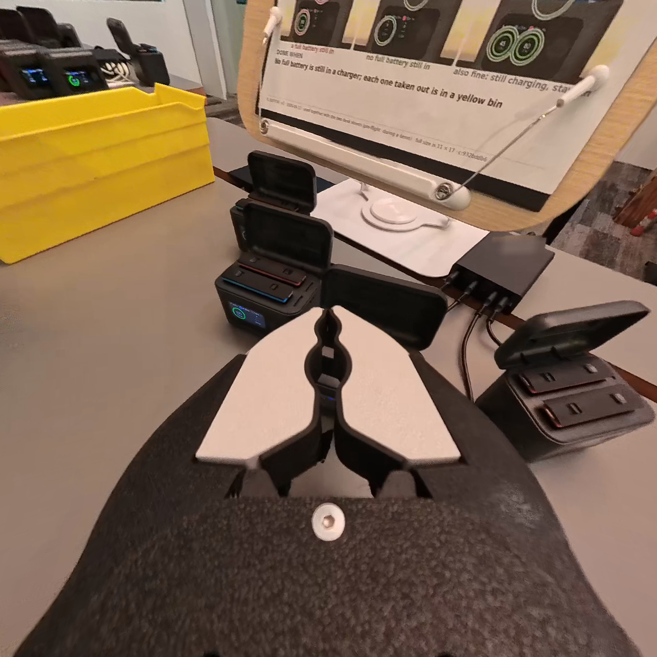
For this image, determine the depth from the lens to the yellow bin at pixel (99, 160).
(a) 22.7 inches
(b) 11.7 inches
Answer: (b) 11.7 inches
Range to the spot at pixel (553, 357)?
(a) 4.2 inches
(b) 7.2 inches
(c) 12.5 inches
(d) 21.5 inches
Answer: (b) 7.2 inches
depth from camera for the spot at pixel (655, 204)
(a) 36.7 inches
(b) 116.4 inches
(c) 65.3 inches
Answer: (c) 65.3 inches
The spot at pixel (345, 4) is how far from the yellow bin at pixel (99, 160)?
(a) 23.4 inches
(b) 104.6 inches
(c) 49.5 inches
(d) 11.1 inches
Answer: (d) 11.1 inches
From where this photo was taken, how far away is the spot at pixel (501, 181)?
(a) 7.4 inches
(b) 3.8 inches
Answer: (a) 7.4 inches
